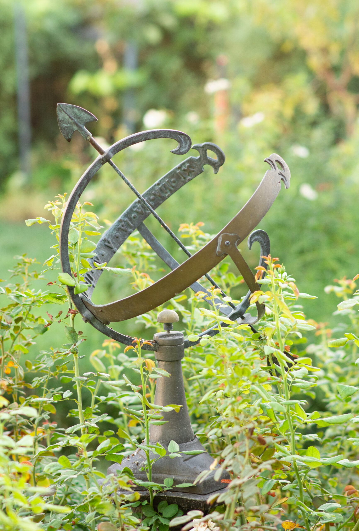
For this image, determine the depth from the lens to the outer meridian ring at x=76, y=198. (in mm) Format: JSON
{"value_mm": 1135}
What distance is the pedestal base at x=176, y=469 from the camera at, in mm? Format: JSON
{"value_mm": 1143}
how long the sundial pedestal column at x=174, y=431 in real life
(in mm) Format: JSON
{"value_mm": 325}
